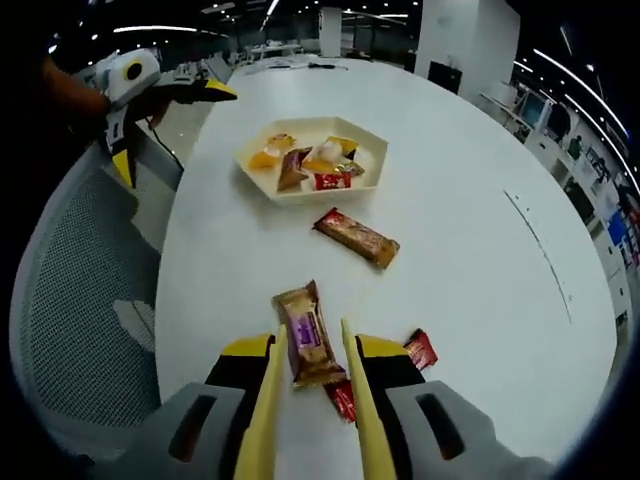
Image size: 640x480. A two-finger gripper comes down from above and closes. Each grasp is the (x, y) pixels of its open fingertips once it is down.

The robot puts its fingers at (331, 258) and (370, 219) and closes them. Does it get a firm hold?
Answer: Yes

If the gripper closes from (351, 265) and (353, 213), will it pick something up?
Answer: No

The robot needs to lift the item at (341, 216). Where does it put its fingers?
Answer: [[343, 256], [366, 224]]

